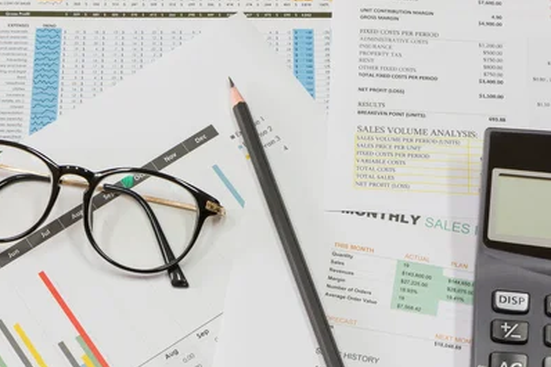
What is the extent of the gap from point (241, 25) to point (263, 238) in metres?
0.16

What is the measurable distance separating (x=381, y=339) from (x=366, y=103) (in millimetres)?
161

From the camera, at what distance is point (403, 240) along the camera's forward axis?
1.68 ft

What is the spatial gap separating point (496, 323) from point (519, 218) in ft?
0.21

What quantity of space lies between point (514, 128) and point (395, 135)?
0.25ft

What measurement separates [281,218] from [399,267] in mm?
82

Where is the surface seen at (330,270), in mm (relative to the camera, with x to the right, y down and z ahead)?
(35, 56, 505)

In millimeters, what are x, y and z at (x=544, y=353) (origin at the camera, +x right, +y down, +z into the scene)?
(149, 94, 440)

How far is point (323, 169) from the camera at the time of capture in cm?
53

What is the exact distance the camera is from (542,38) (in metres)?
0.55

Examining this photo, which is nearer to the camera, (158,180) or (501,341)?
(501,341)

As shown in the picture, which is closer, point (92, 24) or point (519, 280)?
point (519, 280)

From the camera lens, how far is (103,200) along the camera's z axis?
0.53 meters

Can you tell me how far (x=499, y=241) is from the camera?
18.3 inches

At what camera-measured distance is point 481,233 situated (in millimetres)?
467

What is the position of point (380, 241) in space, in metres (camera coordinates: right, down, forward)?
(0.07, 0.04, 0.51)

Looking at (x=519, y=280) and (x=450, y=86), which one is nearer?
(x=519, y=280)

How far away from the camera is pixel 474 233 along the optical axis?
0.51m

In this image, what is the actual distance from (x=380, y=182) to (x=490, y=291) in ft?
0.35

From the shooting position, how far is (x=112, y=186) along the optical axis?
20.8 inches

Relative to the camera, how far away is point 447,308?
495mm
